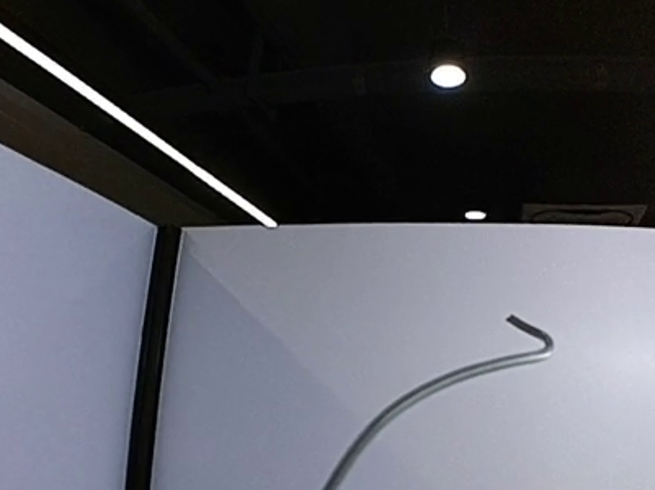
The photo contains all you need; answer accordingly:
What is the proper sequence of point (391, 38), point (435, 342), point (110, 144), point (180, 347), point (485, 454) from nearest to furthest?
point (485, 454) < point (435, 342) < point (180, 347) < point (391, 38) < point (110, 144)

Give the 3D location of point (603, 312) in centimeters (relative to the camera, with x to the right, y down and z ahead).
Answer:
(36.2, 8.3, 67.1)

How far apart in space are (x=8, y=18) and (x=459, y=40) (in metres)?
2.198

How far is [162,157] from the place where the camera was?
3.807m

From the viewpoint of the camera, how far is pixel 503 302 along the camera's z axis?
2.355 ft

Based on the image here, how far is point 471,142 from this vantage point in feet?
11.540

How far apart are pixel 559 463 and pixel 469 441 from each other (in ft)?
0.403

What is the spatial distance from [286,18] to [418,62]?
2.323 ft

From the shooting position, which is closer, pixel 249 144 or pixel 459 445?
pixel 459 445

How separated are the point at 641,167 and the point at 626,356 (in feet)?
10.530

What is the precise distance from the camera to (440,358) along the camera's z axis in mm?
725

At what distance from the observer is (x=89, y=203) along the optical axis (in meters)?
0.746

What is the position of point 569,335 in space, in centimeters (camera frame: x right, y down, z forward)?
(31.6, 11.3, 67.9)

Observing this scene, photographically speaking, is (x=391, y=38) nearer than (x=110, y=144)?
Yes

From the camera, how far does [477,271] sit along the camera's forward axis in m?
0.741

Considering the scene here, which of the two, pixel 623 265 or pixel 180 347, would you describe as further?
pixel 180 347

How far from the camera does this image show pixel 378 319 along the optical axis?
76.8 centimetres

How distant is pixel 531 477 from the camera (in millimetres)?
642

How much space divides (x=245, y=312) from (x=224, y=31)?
2.746 meters

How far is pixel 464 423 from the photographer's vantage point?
0.689 m

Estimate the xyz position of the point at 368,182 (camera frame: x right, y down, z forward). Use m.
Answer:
(0.298, -0.457, 4.072)

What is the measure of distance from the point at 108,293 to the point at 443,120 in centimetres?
290.3

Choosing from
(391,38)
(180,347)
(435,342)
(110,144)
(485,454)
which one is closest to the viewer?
(485,454)
